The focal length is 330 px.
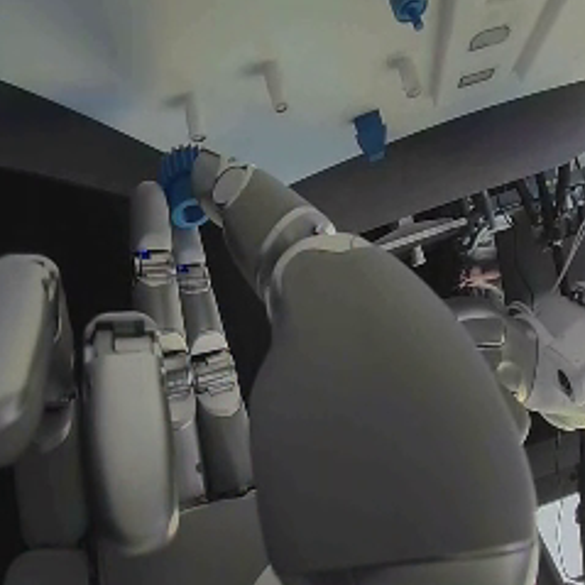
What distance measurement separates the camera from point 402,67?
0.542 feet

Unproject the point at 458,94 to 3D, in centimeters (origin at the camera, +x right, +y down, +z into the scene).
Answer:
(11.5, -10.9, 19.7)

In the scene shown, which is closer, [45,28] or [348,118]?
[45,28]

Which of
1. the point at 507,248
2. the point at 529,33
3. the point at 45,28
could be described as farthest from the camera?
the point at 507,248

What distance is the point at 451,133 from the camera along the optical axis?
0.914 feet

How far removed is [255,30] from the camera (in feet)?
0.395

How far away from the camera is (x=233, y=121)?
0.179 meters

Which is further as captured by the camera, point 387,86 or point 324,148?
point 324,148

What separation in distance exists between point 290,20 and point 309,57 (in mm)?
27

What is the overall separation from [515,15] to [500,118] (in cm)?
16.3

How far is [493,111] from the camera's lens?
0.249 m

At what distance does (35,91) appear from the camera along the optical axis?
3.89 inches

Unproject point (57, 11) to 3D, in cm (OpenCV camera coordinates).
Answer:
(-7.4, -7.5, 7.5)

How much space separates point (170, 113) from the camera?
0.497 ft

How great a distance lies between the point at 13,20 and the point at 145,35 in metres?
0.049

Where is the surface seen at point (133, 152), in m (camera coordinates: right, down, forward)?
(-0.098, -0.071, 0.184)

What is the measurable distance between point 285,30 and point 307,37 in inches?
0.49

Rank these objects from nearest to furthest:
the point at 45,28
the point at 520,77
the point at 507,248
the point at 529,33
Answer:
the point at 45,28
the point at 529,33
the point at 520,77
the point at 507,248

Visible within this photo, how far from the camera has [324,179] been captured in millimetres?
326

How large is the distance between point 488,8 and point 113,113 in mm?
181

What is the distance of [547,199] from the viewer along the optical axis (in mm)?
663

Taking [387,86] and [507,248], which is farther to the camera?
[507,248]
